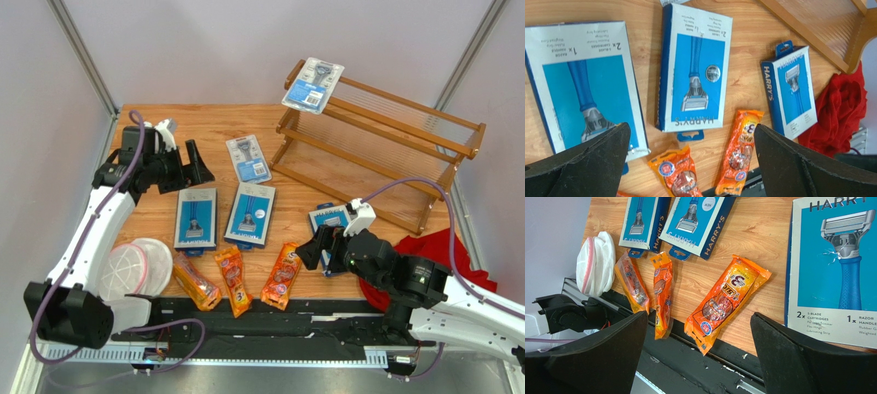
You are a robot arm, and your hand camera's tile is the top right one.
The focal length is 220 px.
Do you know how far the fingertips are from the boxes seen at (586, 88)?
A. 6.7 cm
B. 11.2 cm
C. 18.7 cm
C
